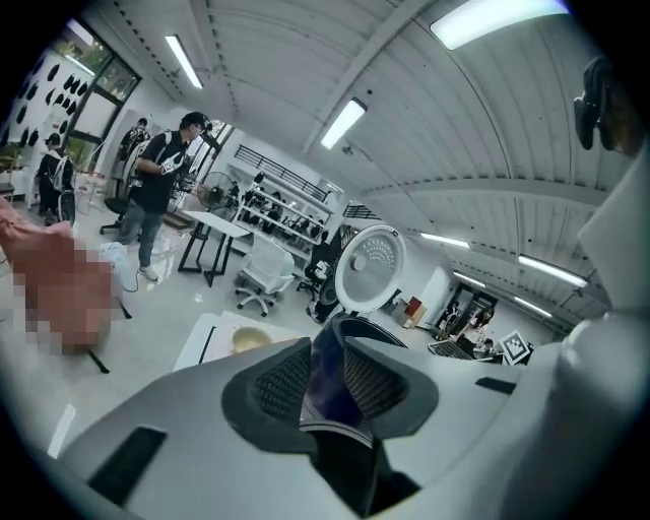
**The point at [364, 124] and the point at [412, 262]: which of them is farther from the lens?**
The point at [412, 262].

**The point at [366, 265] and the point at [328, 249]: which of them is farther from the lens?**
The point at [328, 249].

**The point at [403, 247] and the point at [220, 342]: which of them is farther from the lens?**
The point at [403, 247].

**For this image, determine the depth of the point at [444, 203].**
2.37 metres.

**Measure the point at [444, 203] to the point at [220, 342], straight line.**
3.53 metres.

